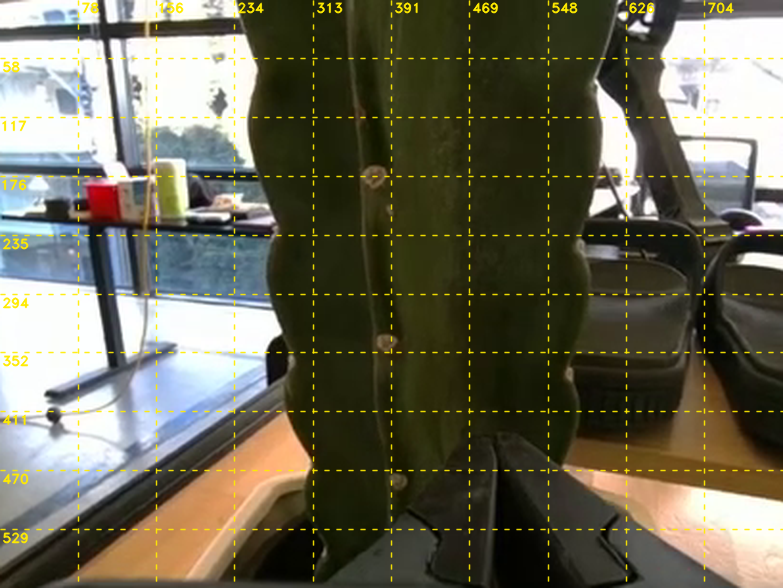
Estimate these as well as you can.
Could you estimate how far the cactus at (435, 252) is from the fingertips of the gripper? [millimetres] 37mm
